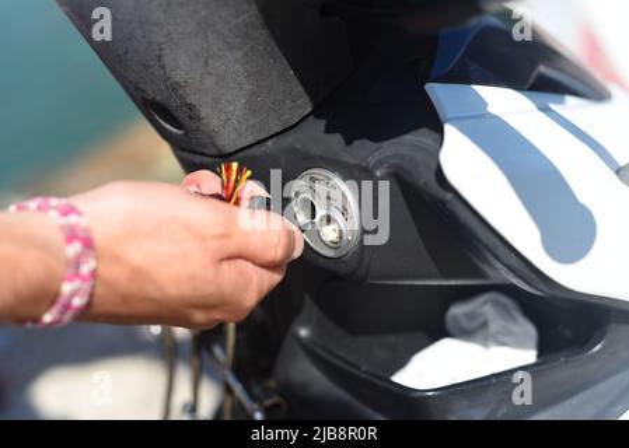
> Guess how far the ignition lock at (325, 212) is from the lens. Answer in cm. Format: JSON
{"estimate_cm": 65.7}
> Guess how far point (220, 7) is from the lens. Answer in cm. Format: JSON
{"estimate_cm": 60.4}
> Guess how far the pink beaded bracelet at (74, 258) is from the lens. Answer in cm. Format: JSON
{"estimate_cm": 54.0}
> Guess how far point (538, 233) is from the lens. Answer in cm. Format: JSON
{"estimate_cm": 63.6}
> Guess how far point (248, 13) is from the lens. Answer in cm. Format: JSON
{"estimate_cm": 61.1}
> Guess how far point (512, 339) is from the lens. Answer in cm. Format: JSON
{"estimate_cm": 75.0}
